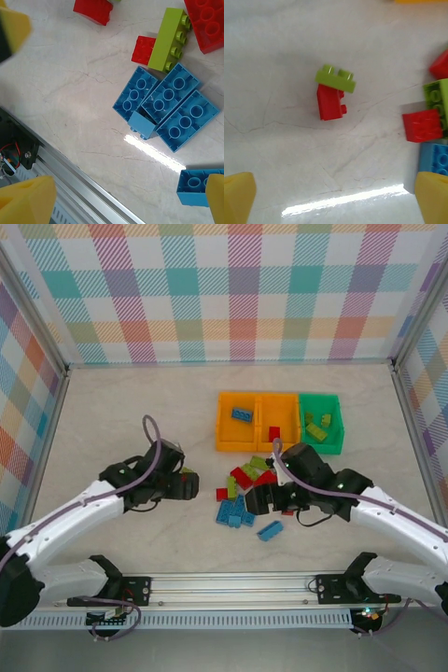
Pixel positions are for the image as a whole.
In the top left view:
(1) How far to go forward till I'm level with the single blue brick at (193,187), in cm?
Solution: Around 6.6 cm to go.
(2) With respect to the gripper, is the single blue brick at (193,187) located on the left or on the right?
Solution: Right!
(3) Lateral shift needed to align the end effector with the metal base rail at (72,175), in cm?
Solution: Maybe 9.7 cm to the left.
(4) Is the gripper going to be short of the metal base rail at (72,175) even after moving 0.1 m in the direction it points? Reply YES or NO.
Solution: YES
